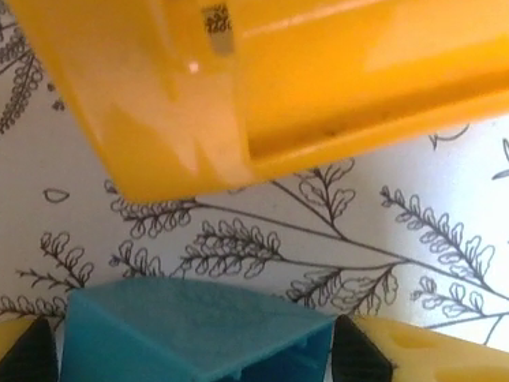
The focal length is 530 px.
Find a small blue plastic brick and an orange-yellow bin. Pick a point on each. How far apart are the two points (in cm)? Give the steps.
Small blue plastic brick: at (188, 377), depth ≈ 6.5 cm
Orange-yellow bin: at (461, 19), depth ≈ 5.1 cm
Difference in the image plane ≈ 4.8 cm
Depth difference = 6.5 - 5.1 = 1.4 cm
Straight-line distance = √(difference in the image plane² + depth difference²) = √(4.8² + 1.4²) = 5.0 cm
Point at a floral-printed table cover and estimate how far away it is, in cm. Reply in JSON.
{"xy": [468, 231], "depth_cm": 9.5}
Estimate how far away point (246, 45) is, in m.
0.05
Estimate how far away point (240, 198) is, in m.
0.09
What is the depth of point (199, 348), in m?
0.07
